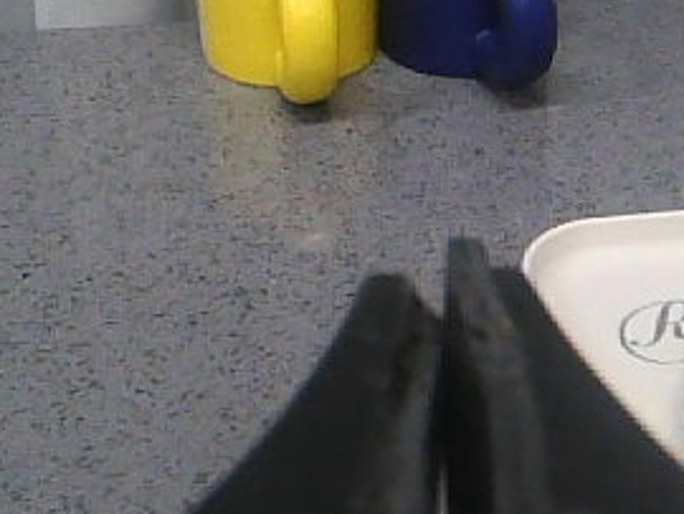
Seen from the camera, which is farther off, the point at <6, 393> or the point at <51, 11>?
Answer: The point at <51, 11>.
How far from the camera would you say the point at <176, 175> is? A rough figure will do. Don't use digits.
Answer: Fifty-two centimetres.
Roughly how much farther back than the point at <431, 213> is the point at <338, 29>? A rough figure will do. Don't use digits.
Answer: Eight centimetres.
What's the depth to the point at <469, 74>? A rough figure will do. Don't use digits.
Answer: Fifty-nine centimetres.
What is the distance between the camera and the point at <97, 287>? A rough figure will do. Don't use digits.
Answer: Forty-six centimetres.
